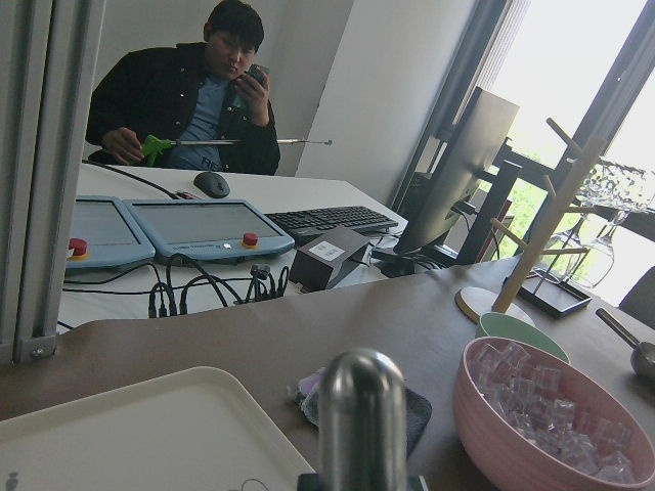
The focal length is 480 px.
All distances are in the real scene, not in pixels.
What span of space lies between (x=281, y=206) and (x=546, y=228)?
0.688 metres

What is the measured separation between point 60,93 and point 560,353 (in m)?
0.682

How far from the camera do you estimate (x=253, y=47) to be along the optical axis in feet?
5.743

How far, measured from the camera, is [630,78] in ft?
3.747

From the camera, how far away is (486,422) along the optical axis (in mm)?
424

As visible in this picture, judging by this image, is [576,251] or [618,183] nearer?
[618,183]

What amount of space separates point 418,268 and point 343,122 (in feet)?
4.819

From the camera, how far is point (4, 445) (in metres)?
0.340

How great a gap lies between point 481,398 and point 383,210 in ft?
3.839

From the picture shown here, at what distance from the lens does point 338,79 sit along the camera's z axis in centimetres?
223.8

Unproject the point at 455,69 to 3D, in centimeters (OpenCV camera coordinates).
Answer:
(75.7, -106.2, 281.8)

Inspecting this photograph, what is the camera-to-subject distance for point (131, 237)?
2.617 feet

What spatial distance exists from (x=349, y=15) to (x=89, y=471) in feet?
6.998

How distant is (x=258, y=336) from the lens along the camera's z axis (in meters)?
0.563

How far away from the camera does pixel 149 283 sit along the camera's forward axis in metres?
0.755

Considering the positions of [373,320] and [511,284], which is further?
[511,284]

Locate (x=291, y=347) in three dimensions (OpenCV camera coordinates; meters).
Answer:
(-0.044, 0.118, 0.565)

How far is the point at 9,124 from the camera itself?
0.315m

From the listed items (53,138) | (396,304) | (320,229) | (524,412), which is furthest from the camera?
(320,229)

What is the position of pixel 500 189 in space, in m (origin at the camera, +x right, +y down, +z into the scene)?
(0.372, -0.126, 1.024)

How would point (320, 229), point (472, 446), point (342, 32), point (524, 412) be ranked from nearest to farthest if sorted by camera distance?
point (472, 446)
point (524, 412)
point (320, 229)
point (342, 32)

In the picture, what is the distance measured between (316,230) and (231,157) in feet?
2.292
